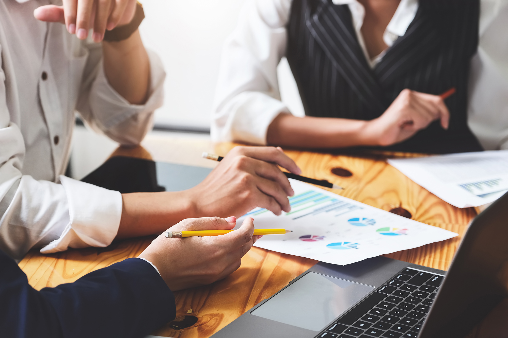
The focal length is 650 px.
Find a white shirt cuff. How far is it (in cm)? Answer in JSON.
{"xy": [88, 216], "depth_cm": 78.1}
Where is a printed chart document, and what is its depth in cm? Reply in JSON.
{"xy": [339, 228], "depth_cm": 83.1}
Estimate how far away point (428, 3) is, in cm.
122.3
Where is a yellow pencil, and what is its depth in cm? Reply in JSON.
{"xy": [223, 232], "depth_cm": 73.0}
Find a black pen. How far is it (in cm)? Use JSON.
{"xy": [286, 174], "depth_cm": 89.9}
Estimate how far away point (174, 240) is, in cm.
70.9
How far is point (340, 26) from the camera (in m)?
1.252
